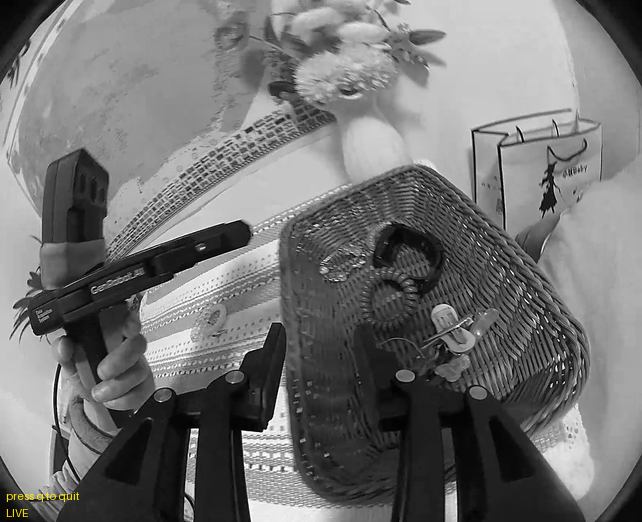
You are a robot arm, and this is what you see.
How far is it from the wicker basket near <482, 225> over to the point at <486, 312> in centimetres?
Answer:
around 7.0 cm
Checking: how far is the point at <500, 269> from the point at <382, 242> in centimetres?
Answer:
around 10.4 cm
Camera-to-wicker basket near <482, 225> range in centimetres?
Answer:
around 16.7 cm
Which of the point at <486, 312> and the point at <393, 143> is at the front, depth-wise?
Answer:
the point at <486, 312>
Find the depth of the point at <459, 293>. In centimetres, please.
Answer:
around 19.3 cm
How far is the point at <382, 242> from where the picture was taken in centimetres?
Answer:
around 21.1 cm
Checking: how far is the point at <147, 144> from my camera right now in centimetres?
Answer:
around 32.8 cm
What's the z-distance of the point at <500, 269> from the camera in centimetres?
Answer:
around 15.1 cm
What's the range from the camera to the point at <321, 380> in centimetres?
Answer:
around 16.8 cm
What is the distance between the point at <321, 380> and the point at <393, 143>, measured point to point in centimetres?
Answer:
around 26.8 cm
